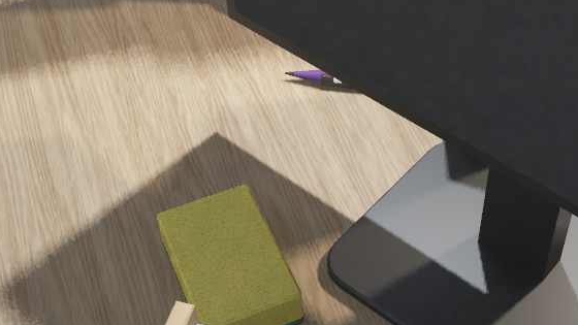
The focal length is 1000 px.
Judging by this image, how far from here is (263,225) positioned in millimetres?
716

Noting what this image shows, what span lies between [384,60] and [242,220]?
15.9 centimetres

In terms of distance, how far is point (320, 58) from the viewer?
0.71 m

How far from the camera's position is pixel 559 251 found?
70.1 cm

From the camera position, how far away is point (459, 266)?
2.350 feet

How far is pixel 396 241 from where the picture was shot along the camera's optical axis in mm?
733

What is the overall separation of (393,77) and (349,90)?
0.19m

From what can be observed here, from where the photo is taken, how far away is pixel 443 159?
2.571 feet

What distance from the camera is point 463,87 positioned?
0.62 meters

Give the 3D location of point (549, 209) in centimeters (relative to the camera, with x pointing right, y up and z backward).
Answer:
(17.1, -3.1, -64.8)

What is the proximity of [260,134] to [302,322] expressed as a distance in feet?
0.60

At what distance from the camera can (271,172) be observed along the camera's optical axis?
796 mm

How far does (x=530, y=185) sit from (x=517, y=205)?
4.1cm

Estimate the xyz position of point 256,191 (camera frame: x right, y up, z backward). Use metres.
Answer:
(-0.025, -0.023, -0.784)

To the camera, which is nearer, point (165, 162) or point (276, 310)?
point (276, 310)

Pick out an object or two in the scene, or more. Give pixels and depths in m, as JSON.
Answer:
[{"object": "sponge", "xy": [231, 264], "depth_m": 0.695}]
